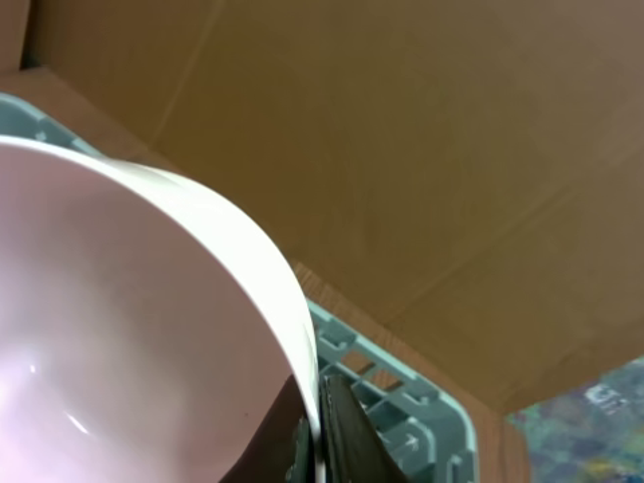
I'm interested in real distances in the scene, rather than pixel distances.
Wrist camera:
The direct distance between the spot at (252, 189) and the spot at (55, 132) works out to 0.218 m.
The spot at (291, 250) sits 0.540 m from the camera.
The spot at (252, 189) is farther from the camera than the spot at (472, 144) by 0.104 m.
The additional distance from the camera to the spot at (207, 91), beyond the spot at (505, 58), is 0.098 m.
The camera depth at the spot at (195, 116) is 0.484 m.
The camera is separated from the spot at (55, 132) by 0.340 m.
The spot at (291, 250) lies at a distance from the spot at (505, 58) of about 0.307 m.
